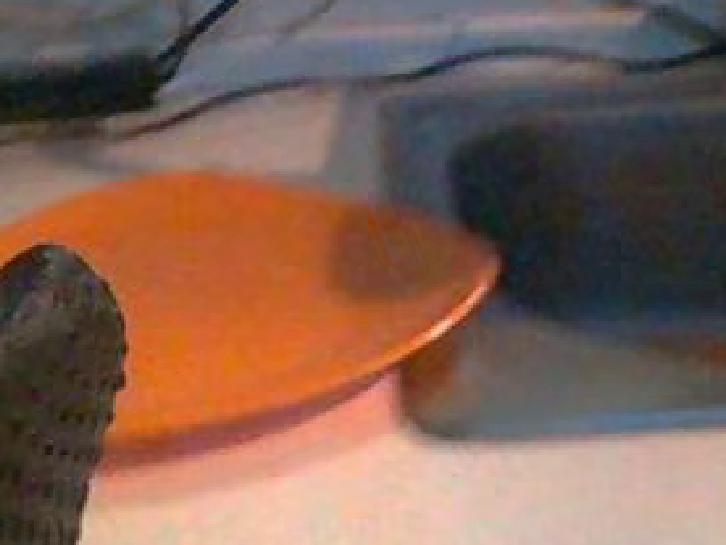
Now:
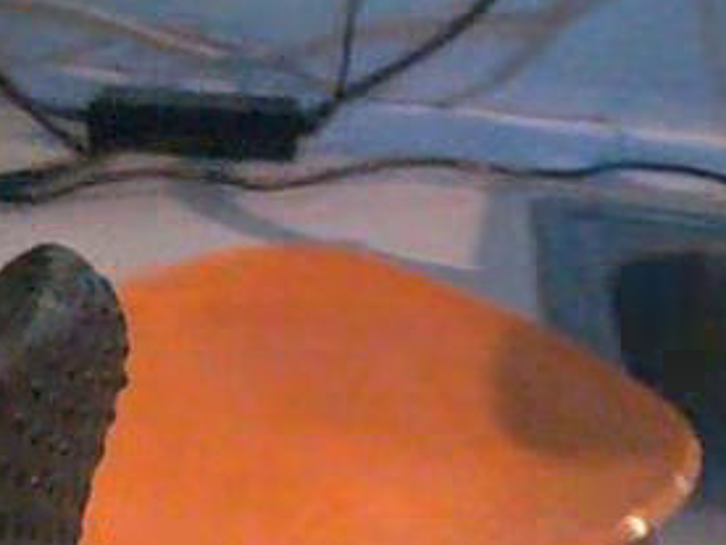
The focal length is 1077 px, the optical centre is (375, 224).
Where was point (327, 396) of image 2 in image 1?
[184, 288]
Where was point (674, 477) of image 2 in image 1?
[476, 290]
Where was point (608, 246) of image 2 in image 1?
[451, 130]
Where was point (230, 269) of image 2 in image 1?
[90, 203]
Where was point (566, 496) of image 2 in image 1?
[392, 323]
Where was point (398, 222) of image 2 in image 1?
[253, 142]
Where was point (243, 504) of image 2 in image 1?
hidden
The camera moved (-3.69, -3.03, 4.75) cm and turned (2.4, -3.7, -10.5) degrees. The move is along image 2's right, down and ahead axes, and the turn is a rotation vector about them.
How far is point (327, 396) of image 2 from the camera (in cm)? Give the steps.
In image 1: (184, 288)
Lens distortion: small
With the camera's turn undone = (184, 288) rotated by (-2.4, 3.7, 10.5) degrees = (242, 303)
Disparity in y = 303 - 396 = -93 px
Pixels from centre = 303 - 224 = 79 px
Depth = (focal length · move down - pixels from centre · move ahead) / disparity = (1077 · (-3.03) - 79 · 4.75) / (-93) = (-3263.31 - 375.25) / (-93) = -3638.56 / (-93) = 39.1 cm
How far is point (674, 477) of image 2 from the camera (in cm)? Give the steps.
In image 1: (476, 290)
Lens distortion: small
With the camera's turn undone = (476, 290) rotated by (-2.4, 3.7, 10.5) degrees = (529, 360)
Disparity in x = 529 - 674 = -145 px
Pixels from centre = 529 - 375 = 154 px
Depth = (focal length · move right - pixels from centre · move ahead) / disparity = (1077 · (-3.69) - 154 · 4.75) / (-145) = (-3974.13 - 731.5) / (-145) = -4705.63 / (-145) = 32.5 cm
